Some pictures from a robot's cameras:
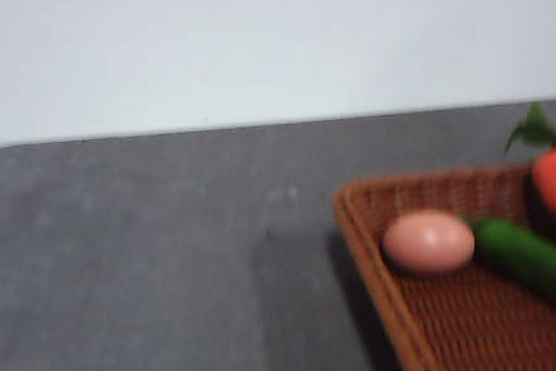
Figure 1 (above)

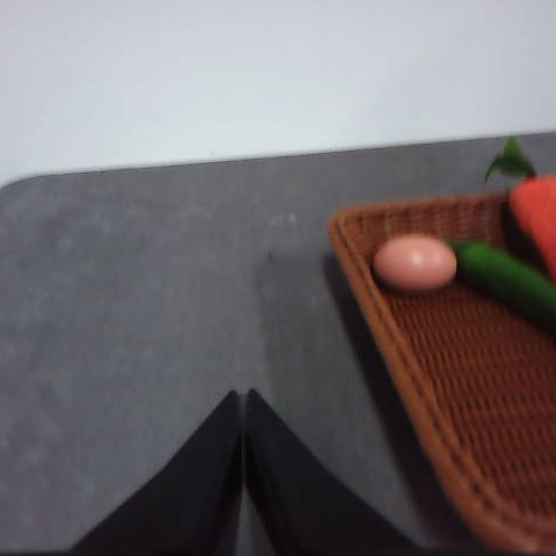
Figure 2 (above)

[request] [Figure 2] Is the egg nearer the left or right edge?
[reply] right
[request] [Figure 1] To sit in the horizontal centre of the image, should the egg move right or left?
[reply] left
